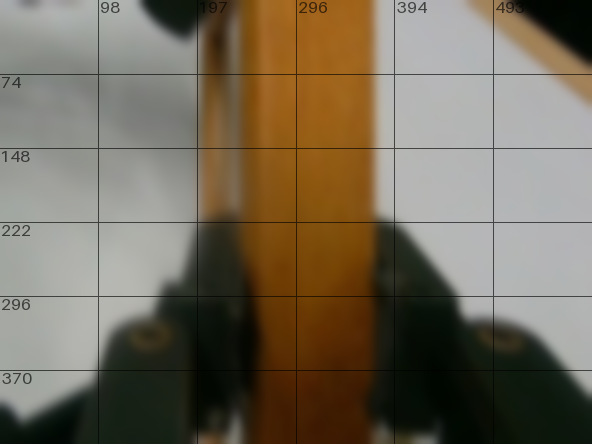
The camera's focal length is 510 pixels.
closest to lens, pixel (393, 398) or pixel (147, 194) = pixel (393, 398)
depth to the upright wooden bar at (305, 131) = 8.0 centimeters
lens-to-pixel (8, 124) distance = 28.9 centimeters
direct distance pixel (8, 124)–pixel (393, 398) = 29.5 centimeters
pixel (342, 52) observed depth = 8.0 centimeters
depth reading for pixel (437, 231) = 29.4 centimeters
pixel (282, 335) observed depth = 7.9 centimeters
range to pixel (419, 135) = 35.2 centimeters
